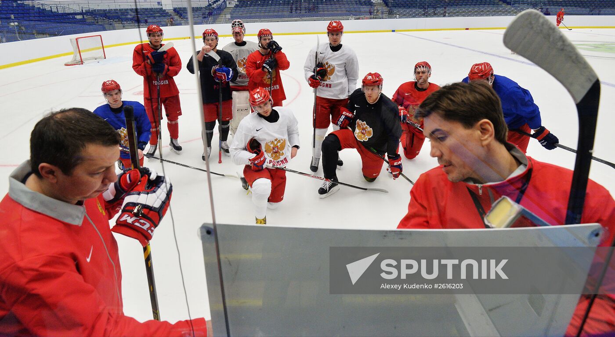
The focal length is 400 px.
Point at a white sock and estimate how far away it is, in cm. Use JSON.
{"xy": [261, 196], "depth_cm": 299.8}
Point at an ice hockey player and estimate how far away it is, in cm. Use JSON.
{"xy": [330, 83], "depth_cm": 437.3}
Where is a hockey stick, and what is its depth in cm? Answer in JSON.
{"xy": [146, 249], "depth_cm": 180.3}
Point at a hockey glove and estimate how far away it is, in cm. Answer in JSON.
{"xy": [144, 209], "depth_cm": 156.2}
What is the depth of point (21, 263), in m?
1.150
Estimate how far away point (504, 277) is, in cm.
102.6
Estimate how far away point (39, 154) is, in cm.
126.7
